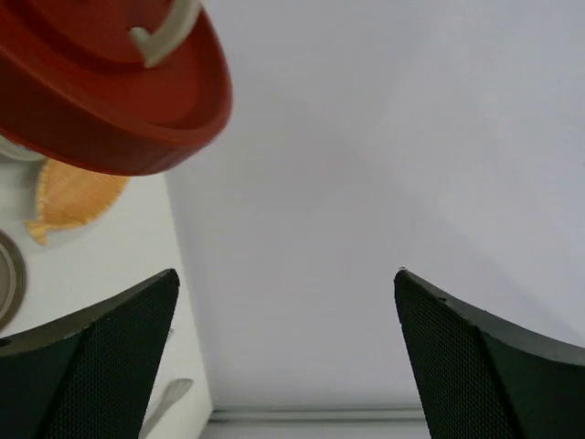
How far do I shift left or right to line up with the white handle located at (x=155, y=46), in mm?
left: 43
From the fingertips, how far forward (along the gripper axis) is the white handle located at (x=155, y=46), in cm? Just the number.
4
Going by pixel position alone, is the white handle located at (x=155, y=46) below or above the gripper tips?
Above.
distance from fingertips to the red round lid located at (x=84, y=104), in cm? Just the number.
9
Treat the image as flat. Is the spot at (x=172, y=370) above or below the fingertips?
Below.
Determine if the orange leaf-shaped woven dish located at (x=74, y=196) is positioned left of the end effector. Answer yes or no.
Yes.
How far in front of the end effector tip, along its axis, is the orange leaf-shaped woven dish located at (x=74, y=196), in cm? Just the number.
24
